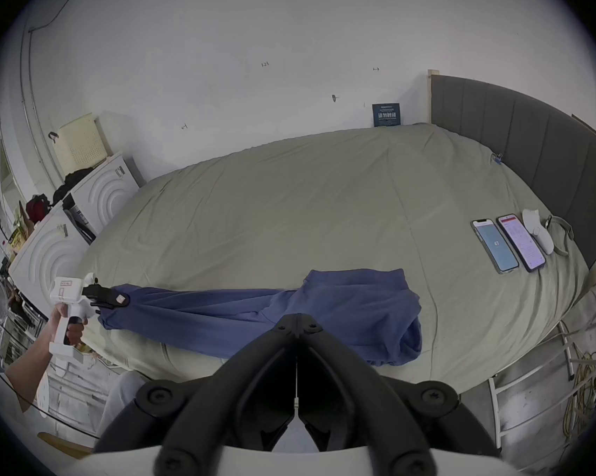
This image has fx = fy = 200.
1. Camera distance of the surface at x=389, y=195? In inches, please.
18.3 in
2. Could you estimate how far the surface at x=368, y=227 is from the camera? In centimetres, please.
40.9 cm
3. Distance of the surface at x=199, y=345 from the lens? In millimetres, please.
271 mm
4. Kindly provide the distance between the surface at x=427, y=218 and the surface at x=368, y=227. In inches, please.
5.7 in
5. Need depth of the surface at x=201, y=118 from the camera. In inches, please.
40.6 in
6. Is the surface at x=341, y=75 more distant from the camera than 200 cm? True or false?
false
